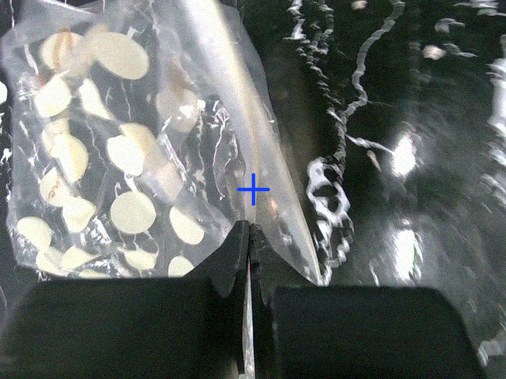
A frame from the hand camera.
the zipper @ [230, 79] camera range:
0.202 m.
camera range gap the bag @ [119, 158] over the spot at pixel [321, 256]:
0.041 m.
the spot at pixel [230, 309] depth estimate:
0.044 m.
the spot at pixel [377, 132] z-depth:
0.182 m.
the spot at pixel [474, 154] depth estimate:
0.167 m.
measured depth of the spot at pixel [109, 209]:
0.264 m.
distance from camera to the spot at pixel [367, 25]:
0.173 m.
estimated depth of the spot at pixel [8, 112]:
0.287 m.
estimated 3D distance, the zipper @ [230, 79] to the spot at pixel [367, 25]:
0.088 m.
